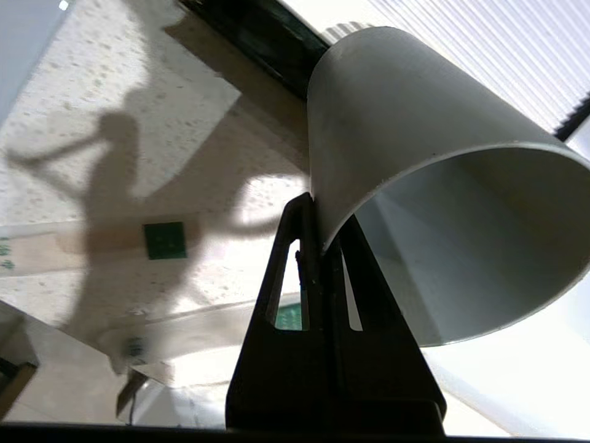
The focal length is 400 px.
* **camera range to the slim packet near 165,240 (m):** 0.289
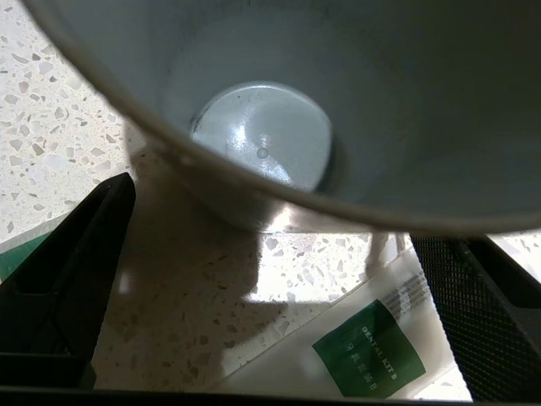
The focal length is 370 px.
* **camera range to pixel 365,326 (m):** 0.123
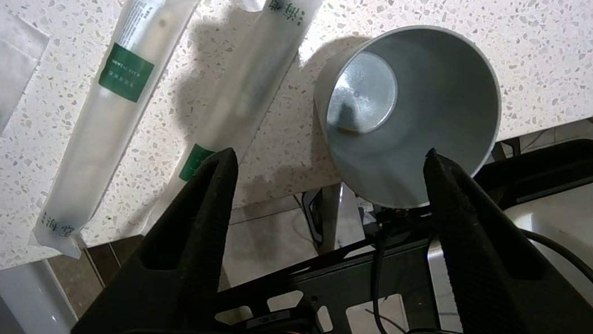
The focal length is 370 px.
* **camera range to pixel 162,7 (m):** 0.230
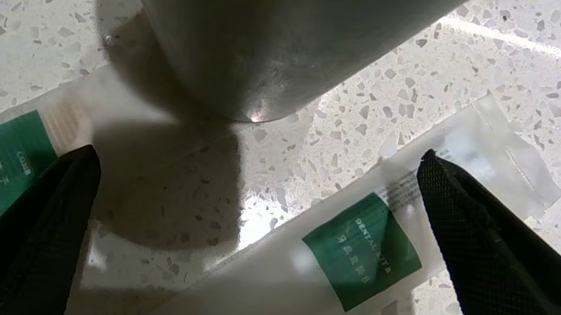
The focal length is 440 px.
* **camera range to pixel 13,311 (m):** 0.068
